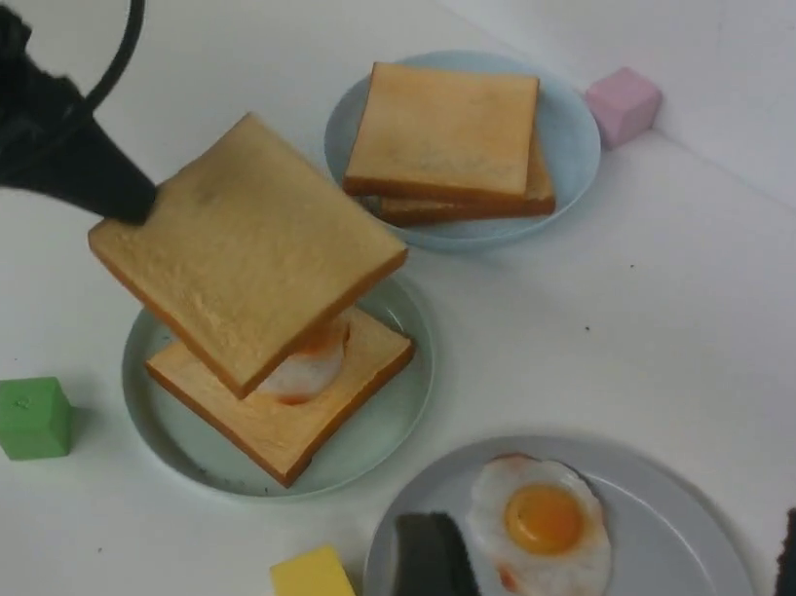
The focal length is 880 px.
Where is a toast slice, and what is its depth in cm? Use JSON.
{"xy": [259, 251], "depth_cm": 43.4}
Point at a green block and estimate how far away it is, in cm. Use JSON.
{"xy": [34, 410], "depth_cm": 50.3}
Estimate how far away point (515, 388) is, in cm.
52.4
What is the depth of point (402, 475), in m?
0.499
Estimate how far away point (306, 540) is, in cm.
48.2
